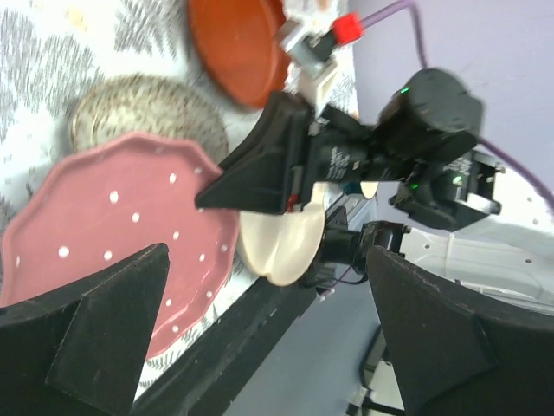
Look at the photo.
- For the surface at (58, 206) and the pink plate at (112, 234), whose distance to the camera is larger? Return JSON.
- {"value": "pink plate at (112, 234)"}
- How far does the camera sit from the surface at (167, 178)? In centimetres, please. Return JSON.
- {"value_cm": 28.4}
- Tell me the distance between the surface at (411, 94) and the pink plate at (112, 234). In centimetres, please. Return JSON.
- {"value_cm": 25.0}
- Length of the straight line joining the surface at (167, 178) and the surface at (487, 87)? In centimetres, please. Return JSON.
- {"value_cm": 61.8}
